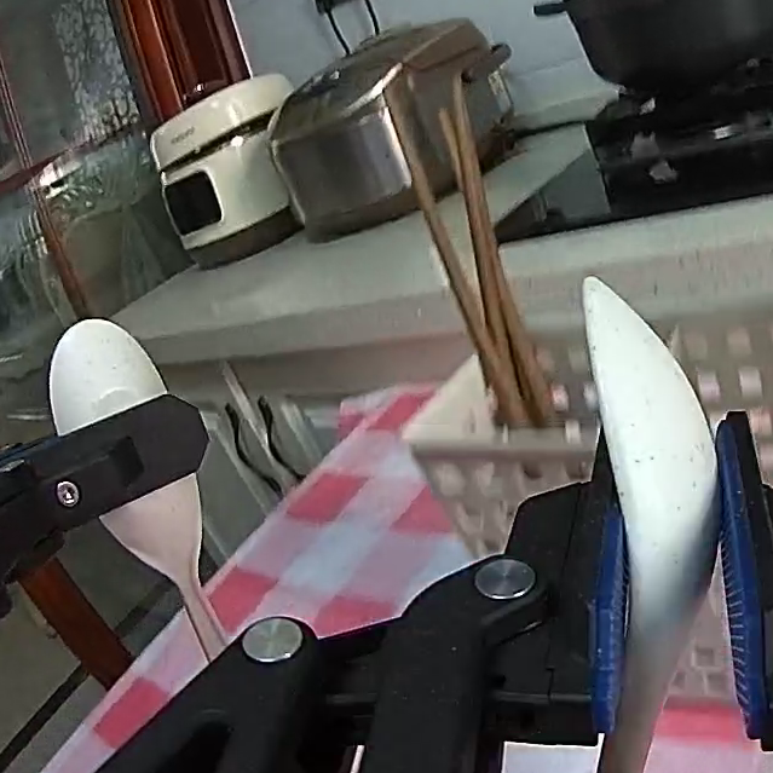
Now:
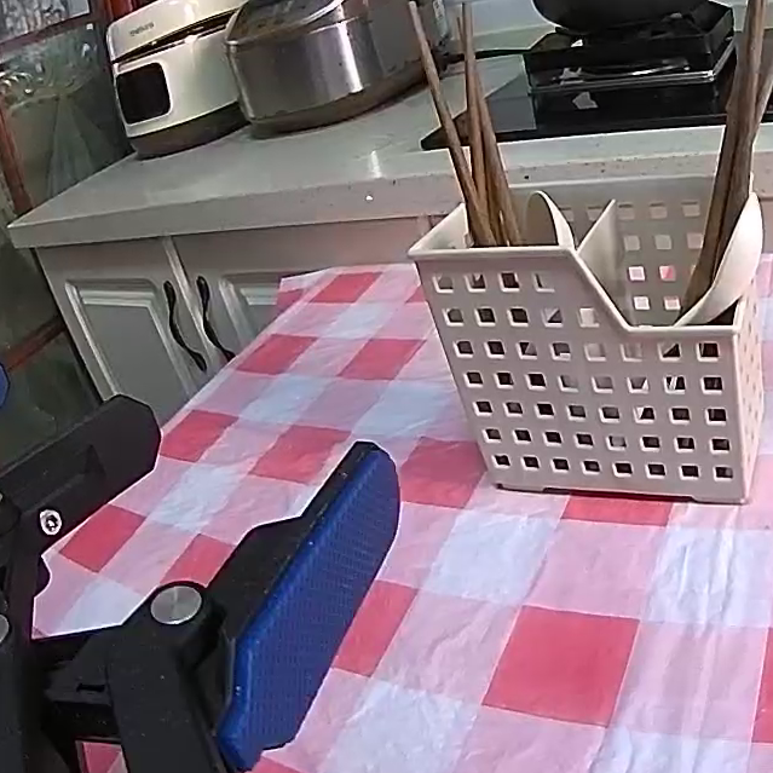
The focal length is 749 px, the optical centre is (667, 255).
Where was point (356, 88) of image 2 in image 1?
[408, 181]
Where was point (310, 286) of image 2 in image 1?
[371, 408]
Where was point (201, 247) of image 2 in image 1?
[259, 368]
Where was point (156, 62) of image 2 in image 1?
[202, 169]
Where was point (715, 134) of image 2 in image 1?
out of view
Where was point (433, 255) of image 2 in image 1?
[430, 442]
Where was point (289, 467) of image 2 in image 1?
hidden
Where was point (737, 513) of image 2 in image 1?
out of view
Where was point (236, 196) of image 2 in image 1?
[281, 315]
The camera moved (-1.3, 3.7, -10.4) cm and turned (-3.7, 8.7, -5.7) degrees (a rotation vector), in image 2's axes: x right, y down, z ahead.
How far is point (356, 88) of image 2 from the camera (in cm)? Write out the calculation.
Same point in image 1: (408, 181)
Lens distortion: too large to triangulate
Estimated depth ≈ 89.5 cm
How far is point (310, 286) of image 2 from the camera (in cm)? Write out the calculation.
Same point in image 1: (371, 408)
Lens distortion: too large to triangulate
Estimated depth ≈ 69.3 cm
